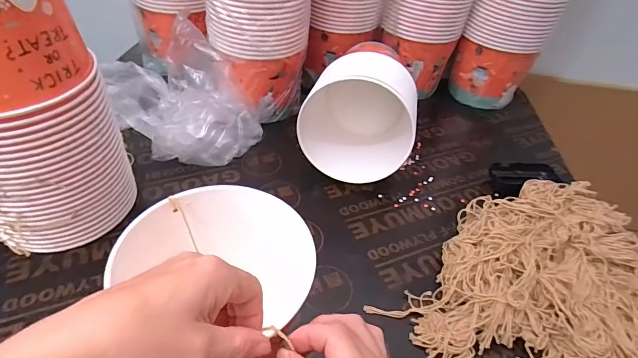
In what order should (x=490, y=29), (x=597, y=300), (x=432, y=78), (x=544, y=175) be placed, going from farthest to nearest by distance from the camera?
(x=432, y=78), (x=490, y=29), (x=544, y=175), (x=597, y=300)

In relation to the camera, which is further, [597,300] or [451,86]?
[451,86]

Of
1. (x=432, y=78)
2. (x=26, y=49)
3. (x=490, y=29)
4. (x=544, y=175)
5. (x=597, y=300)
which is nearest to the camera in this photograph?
(x=26, y=49)

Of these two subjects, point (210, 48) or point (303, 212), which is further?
point (210, 48)

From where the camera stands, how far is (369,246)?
0.505 metres

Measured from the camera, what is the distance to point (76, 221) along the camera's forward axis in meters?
0.444

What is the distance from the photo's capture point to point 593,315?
43.0 cm

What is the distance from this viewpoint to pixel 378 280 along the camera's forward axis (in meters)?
0.467

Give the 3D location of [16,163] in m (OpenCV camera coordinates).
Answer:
(-0.299, -0.015, 0.374)

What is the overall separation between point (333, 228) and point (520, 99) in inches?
23.30

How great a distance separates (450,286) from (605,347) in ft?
0.561

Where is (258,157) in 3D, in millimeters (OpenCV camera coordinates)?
(-102, -36, 640)

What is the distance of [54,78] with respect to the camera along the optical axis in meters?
0.356

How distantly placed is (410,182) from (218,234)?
0.351m

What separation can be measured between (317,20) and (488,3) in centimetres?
32.3

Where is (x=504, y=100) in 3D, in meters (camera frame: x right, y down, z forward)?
(0.395, -0.167, 0.805)

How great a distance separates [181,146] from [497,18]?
2.016 ft

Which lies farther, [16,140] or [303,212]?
[303,212]

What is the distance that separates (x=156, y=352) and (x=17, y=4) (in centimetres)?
30.8

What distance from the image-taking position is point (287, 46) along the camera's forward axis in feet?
1.977

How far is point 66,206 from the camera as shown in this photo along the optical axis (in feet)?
1.394

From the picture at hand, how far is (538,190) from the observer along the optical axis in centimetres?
54.0

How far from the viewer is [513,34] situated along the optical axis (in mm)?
711
